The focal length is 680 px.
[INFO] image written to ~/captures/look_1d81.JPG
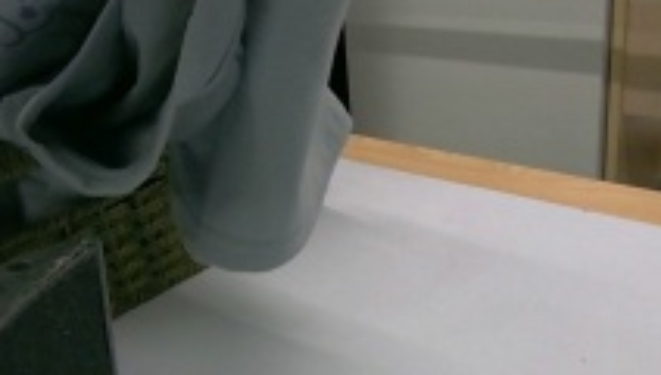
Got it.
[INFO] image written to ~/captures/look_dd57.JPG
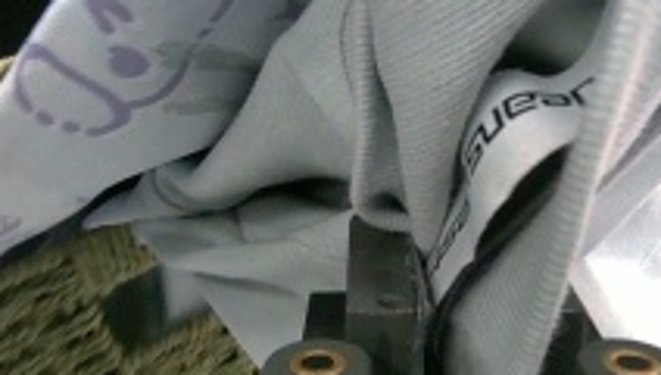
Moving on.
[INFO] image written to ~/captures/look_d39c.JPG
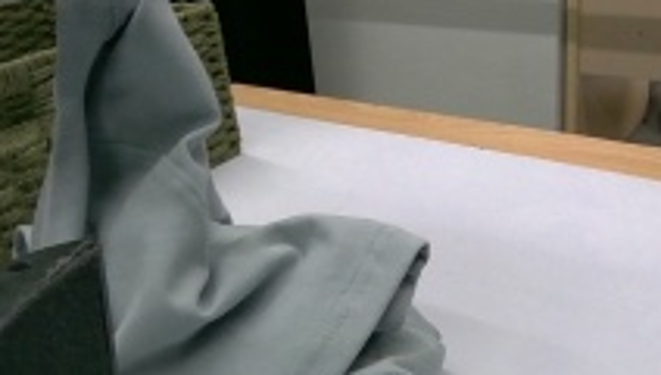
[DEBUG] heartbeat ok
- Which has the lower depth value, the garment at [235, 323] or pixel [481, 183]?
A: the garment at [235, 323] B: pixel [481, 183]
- A
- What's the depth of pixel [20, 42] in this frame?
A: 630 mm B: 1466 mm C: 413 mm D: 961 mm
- A
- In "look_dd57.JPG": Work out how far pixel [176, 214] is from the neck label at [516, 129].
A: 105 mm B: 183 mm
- A
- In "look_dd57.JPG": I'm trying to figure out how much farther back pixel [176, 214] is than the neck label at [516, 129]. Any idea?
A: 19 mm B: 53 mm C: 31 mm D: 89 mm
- D
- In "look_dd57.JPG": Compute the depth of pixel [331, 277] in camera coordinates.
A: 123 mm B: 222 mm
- A
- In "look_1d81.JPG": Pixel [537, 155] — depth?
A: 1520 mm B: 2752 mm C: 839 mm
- A
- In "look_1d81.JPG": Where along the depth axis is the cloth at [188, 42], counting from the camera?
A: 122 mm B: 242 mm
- B
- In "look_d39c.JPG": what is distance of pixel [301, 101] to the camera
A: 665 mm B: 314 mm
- A
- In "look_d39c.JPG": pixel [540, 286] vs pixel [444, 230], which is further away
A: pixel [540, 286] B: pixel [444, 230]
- B
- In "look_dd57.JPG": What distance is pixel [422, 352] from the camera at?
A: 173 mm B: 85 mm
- B
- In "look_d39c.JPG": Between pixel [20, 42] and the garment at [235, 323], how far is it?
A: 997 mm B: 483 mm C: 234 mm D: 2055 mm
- B
